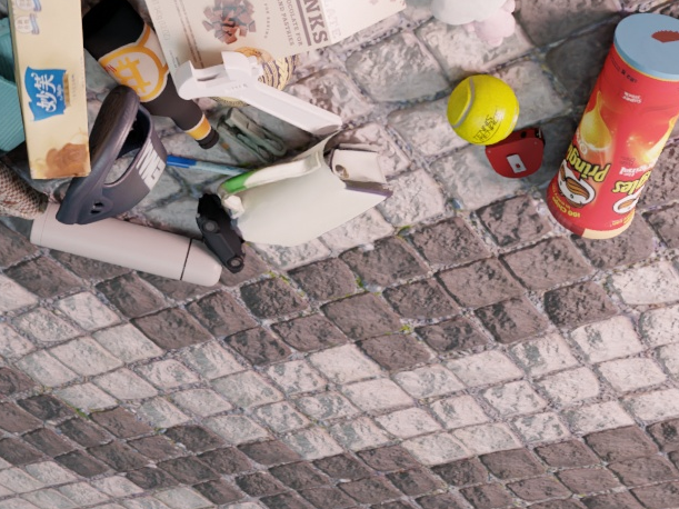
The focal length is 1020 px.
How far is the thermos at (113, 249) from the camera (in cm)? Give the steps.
Opposite edges: (33, 220), (222, 269)
Physical size across the line of sight ≈ 22.9 cm
Apparent size = sqrt((222 - 33)^2 + (269 - 220)^2) = 195 px
Depth = focal length * physical size / apparent size = 1020 * 22.9 / 195 = 119.8 cm
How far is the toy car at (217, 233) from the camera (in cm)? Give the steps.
Opposite edges: (200, 197), (240, 271)
Physical size across the line of sight ≈ 9.6 cm
Apparent size = sqrt((240 - 200)^2 + (271 - 197)^2) = 84 px
Depth = focal length * physical size / apparent size = 1020 * 9.6 / 84 = 116.6 cm
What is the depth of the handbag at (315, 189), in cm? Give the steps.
Opposite edges: (233, 225), (378, 163)
Physical size across the line of sight ≈ 16.0 cm
Apparent size = sqrt((378 - 233)^2 + (225 - 163)^2) = 158 px
Depth = focal length * physical size / apparent size = 1020 * 16.0 / 158 = 103.3 cm
